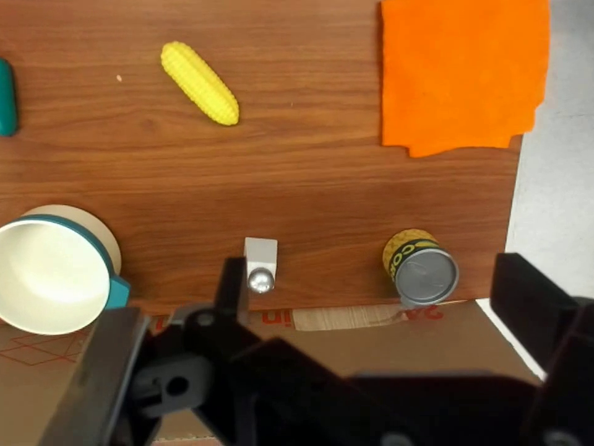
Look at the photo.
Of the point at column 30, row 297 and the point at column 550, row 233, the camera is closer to the point at column 30, row 297.
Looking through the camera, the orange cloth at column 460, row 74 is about 43.9 centimeters away.
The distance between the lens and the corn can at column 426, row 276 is 46.0 centimeters.
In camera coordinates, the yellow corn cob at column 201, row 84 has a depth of 40.8 centimeters.
